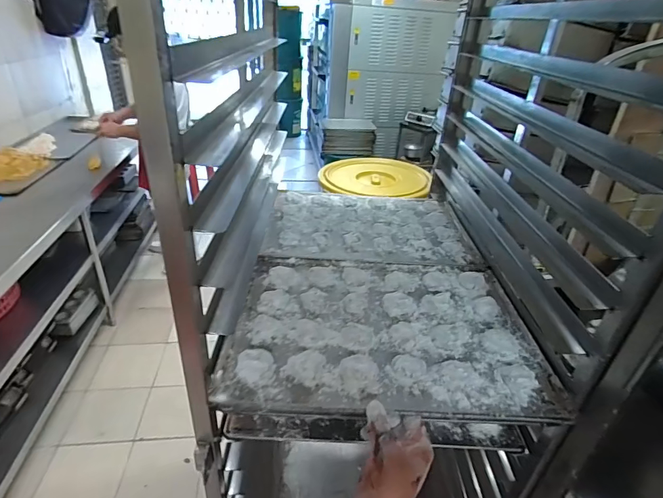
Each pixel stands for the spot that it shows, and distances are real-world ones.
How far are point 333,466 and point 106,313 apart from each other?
1508 millimetres

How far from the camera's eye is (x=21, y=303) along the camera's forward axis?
1637 millimetres

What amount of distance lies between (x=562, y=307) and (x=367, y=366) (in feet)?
0.891

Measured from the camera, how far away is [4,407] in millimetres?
1508

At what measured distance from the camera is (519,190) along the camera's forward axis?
2.135 ft

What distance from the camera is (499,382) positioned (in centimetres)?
51.6

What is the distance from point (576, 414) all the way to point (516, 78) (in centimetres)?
86.2

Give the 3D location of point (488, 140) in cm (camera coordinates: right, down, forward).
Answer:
(31.8, -21.9, 79.0)

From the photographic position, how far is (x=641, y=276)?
40.6cm

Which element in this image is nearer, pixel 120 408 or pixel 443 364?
pixel 443 364

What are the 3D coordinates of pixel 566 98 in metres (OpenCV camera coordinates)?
(0.585, -0.374, 0.976)

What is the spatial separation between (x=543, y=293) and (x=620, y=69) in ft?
2.661

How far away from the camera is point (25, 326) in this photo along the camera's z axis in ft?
5.138

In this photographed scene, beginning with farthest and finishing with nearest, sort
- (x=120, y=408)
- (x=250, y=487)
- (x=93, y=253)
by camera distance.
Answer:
(x=93, y=253), (x=120, y=408), (x=250, y=487)

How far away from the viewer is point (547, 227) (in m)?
0.570

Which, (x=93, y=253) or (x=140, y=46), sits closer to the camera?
(x=140, y=46)

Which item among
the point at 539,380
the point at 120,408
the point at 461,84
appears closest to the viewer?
the point at 539,380

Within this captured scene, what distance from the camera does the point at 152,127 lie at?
1.068 ft

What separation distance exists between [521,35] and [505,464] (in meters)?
1.056

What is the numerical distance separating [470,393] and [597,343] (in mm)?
159

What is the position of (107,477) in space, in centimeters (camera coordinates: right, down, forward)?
(-86.9, 89.0, 152.2)

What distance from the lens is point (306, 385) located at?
492mm
